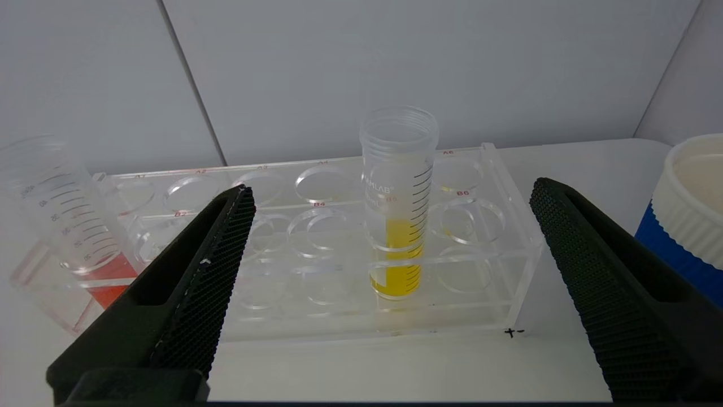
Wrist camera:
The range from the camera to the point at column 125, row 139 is 0.329m.
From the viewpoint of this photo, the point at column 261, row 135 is 0.333m away.
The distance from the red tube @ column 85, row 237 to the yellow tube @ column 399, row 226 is 0.149m.
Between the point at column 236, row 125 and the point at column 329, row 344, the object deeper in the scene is the point at column 236, row 125.
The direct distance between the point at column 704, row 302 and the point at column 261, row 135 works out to 0.317m.
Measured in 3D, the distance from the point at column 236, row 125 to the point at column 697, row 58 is 0.379m.
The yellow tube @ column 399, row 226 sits 0.155m from the camera.
